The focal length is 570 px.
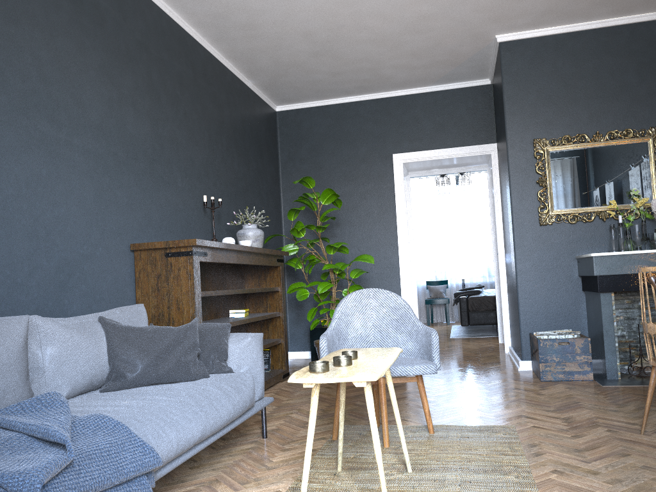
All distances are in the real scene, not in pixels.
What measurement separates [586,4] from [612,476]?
385cm

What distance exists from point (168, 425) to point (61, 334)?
0.68 metres

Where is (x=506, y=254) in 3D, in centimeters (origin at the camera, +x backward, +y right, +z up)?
(-591, 186, 0)

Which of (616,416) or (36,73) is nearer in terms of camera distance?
(36,73)

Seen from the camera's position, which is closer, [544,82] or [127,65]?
[127,65]

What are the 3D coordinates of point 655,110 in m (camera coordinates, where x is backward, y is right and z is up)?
(-4.84, 2.78, 1.23)

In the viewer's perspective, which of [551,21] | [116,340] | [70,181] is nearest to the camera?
[116,340]

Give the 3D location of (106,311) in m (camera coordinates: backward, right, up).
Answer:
(-2.95, -1.15, -0.29)

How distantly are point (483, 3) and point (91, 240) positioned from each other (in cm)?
345

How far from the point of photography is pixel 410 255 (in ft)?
23.9

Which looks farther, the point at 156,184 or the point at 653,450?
the point at 156,184

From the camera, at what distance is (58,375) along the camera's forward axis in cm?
239

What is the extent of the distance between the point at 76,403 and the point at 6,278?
0.73 meters

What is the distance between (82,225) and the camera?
316cm

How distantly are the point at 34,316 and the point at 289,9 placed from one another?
10.3 feet

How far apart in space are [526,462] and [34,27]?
10.4 feet

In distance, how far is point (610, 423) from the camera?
313cm

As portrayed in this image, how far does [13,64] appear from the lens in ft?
8.96

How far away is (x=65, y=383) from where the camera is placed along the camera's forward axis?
2.39 meters

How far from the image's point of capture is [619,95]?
4904 millimetres

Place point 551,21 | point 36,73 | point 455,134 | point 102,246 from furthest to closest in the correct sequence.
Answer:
1. point 455,134
2. point 551,21
3. point 102,246
4. point 36,73

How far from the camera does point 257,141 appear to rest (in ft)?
19.9

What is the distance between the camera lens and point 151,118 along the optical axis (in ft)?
13.0
